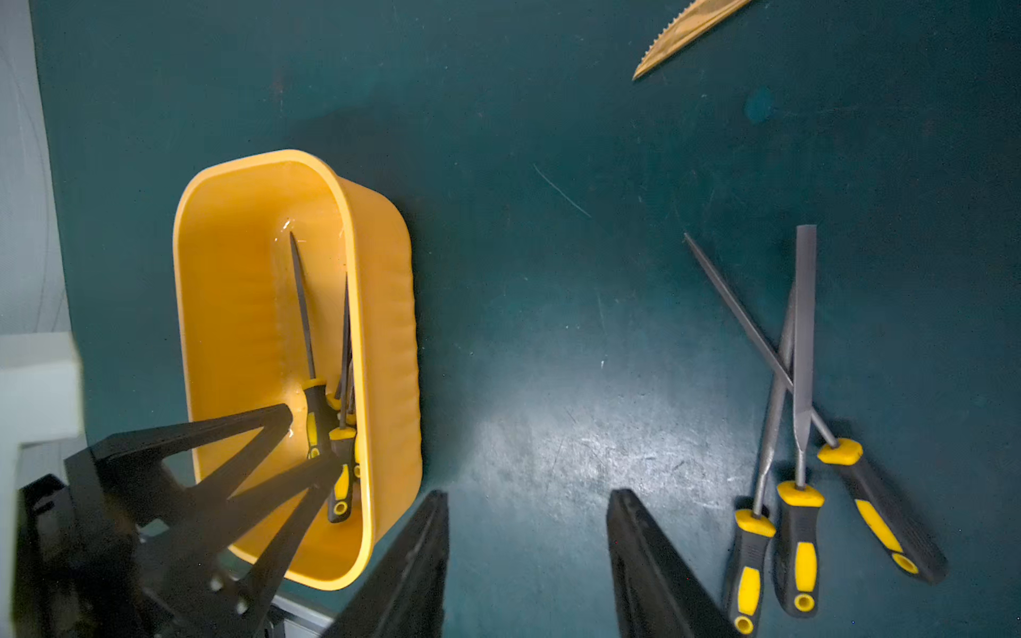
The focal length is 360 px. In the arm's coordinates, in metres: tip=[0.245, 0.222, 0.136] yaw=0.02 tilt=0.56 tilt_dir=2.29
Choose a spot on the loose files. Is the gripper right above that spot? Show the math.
Loose files: pixel (804, 332)
Going straight down, the gripper lands at: (593, 397)
Error right in the picture ~ 0.102 m
Error up in the picture ~ 0.042 m
Picture right, in the arm's axes = (cos(yaw), sin(yaw)) = (cos(0.02), sin(0.02)) = (1.000, 0.020)
Picture up, in the arm's axes = (-sin(yaw), cos(yaw)) = (-0.020, 1.000)
Move = error right * picture right + error up * picture up = 0.102 * (1.000, 0.020) + 0.042 * (-0.020, 1.000) = (0.101, 0.044) m
New position = tip + move = (0.245, 0.222) + (0.101, 0.044) = (0.346, 0.266) m
Length of the move = sqrt(0.101**2 + 0.044**2) = 0.110 m
Lined up (within 0.02 m)? 0.110 >= 0.02, so no
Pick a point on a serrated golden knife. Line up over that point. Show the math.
Serrated golden knife: pixel (690, 33)
Going straight down, the gripper lands at: (593, 397)
Error right in the picture ~ 0.048 m
Error up in the picture ~ 0.187 m
Picture right, in the arm's axes = (cos(yaw), sin(yaw)) = (cos(0.02), sin(0.02)) = (1.000, 0.020)
Picture up, in the arm's axes = (-sin(yaw), cos(yaw)) = (-0.020, 1.000)
Move = error right * picture right + error up * picture up = 0.048 * (1.000, 0.020) + 0.187 * (-0.020, 1.000) = (0.044, 0.188) m
New position = tip + move = (0.245, 0.222) + (0.044, 0.188) = (0.289, 0.410) m
Length of the move = sqrt(0.044**2 + 0.188**2) = 0.193 m
Lined up already (within 0.02 m)? 0.193 >= 0.02, so no
